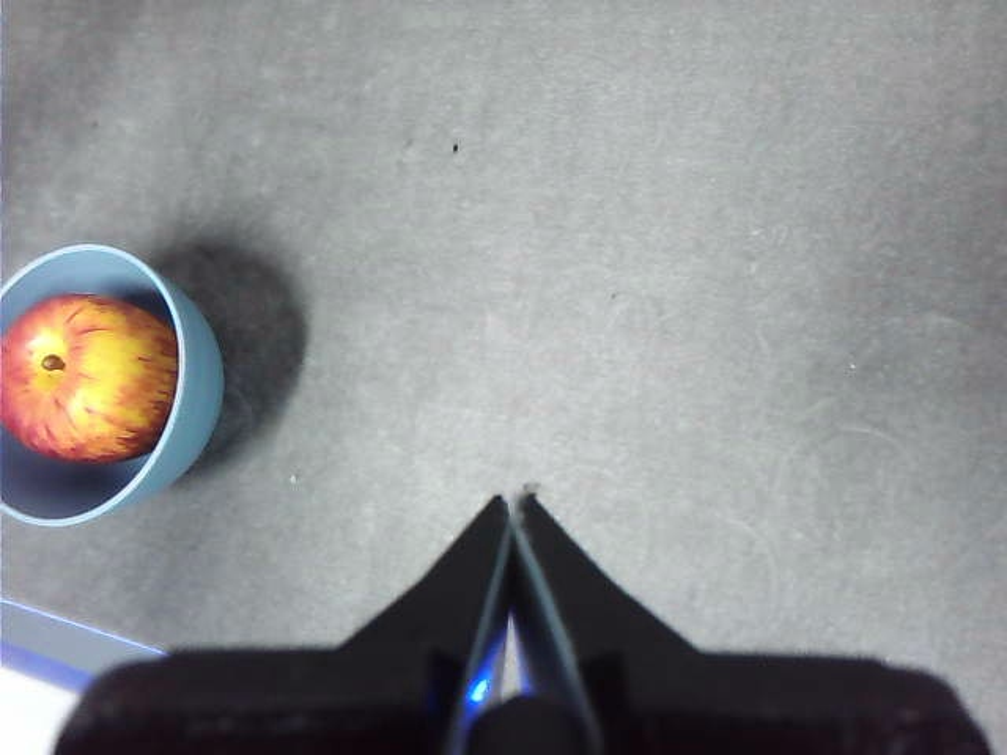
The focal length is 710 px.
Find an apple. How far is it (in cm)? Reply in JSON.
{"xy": [88, 368], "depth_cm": 29.1}
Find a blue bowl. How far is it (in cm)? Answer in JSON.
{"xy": [47, 491], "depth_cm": 31.5}
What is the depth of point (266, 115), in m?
0.364
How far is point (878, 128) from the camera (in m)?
0.282
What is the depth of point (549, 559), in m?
0.102
